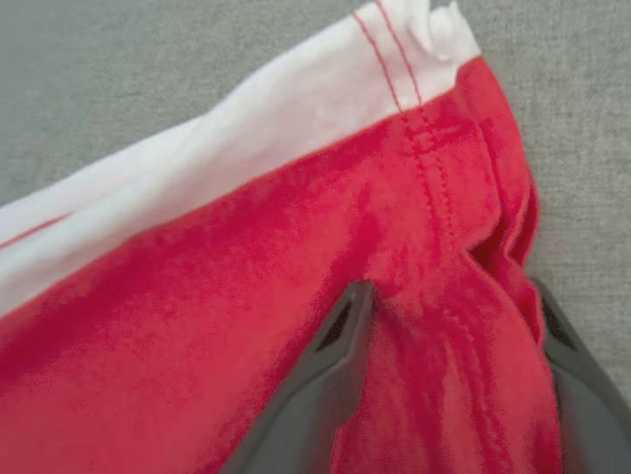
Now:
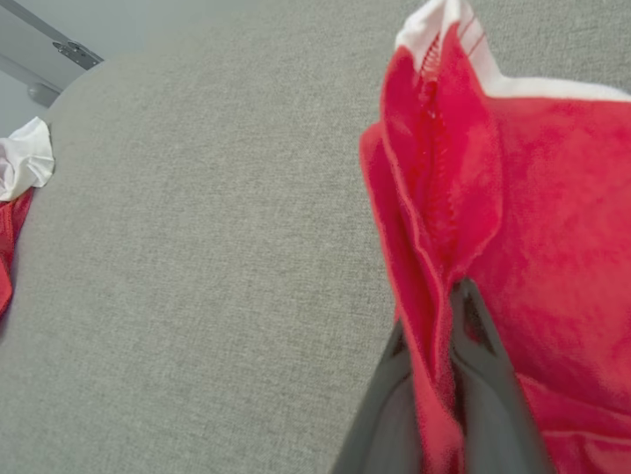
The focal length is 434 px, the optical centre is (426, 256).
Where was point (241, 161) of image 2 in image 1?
out of view
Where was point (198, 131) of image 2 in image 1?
out of view
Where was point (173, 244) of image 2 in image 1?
out of view
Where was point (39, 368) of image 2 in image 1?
out of view
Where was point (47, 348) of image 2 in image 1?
out of view
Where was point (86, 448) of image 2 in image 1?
out of view
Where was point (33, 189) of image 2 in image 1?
out of view
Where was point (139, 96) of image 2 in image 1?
out of view
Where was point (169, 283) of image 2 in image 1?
out of view
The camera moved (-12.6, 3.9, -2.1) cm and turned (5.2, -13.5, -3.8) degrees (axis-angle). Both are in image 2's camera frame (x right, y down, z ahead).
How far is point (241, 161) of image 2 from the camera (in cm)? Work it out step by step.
Match in image 1: out of view, so can't triangulate
Depth: about 25.0 cm
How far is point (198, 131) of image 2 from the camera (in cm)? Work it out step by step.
Match in image 1: out of view, so can't triangulate
Depth: about 28.3 cm
